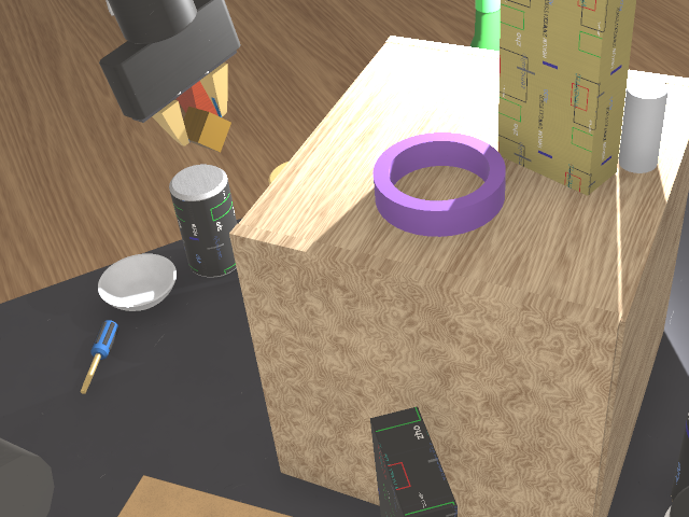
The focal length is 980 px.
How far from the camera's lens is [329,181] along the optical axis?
780mm

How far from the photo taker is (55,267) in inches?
85.97

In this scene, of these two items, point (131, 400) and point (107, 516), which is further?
point (131, 400)

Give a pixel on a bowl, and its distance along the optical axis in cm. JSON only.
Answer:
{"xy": [137, 281], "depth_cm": 115.7}

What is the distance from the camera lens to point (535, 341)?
674mm

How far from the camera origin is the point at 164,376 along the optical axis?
1043 millimetres

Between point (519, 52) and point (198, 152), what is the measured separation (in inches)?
72.36

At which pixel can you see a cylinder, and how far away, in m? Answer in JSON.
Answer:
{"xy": [643, 124], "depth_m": 0.723}

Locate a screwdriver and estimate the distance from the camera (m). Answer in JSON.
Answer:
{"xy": [100, 349], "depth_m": 1.058}

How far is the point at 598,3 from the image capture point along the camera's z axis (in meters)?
0.637

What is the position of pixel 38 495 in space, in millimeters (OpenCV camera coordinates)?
(-230, 178, 735)

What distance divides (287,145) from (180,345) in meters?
1.436

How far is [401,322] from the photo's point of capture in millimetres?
721

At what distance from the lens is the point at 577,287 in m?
0.664

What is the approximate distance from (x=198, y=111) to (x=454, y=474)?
38.5cm

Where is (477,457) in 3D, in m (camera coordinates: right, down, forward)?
(0.107, 0.159, 0.787)

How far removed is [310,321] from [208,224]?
0.366m

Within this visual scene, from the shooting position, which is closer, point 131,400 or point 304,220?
point 304,220

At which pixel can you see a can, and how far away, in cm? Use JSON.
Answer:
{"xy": [205, 219], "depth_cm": 109.4}

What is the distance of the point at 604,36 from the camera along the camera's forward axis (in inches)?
25.60

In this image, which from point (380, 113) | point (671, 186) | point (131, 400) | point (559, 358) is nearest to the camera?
point (559, 358)
